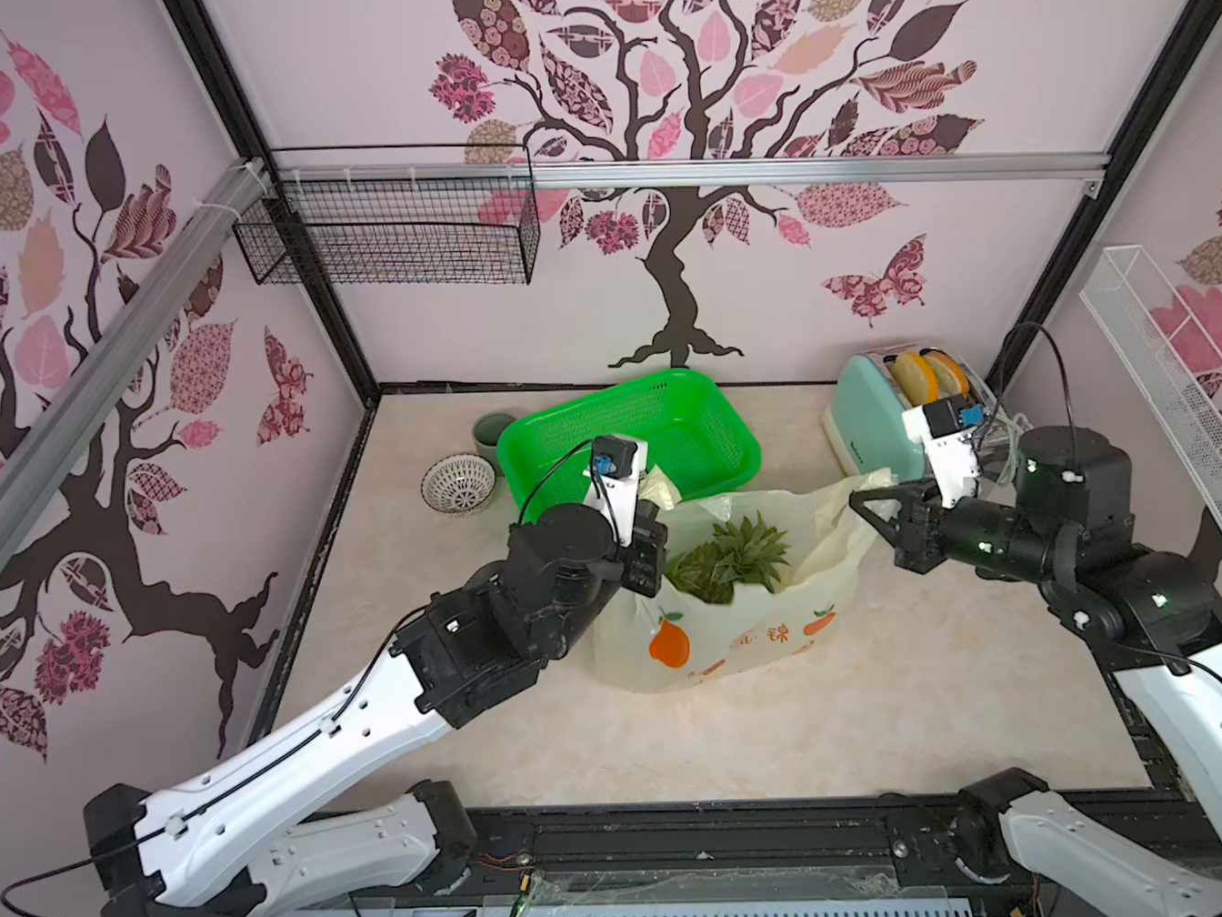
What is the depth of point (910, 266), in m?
1.098
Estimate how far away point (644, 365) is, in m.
1.237
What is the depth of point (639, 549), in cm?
56.7
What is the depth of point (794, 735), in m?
0.842
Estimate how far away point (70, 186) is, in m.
0.639
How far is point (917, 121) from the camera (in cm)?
91.5
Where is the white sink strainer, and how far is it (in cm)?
(455, 482), 106.8 cm
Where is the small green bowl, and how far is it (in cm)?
(488, 430), 108.0 cm
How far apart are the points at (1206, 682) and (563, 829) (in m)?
0.660
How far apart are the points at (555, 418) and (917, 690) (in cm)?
66.3
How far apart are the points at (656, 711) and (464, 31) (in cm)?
89.5
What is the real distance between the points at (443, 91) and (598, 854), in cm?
97.5
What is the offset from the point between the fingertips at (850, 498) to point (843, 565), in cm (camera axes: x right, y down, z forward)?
-0.1, 6.9, 2.1
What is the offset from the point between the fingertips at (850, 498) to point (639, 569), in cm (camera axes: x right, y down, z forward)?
-20.7, 5.6, -7.1
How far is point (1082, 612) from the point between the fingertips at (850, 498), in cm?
23.3
